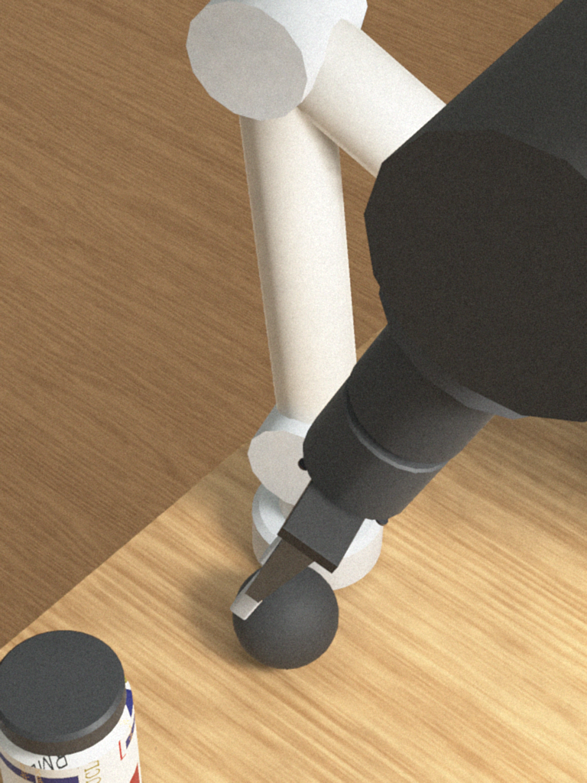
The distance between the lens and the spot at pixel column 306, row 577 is 83.8 centimeters.
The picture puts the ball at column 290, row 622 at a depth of 82.4 centimeters.
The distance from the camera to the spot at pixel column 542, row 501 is 94.8 centimeters.
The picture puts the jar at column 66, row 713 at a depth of 69.5 centimeters.
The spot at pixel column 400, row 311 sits 48.9 centimeters from the camera.
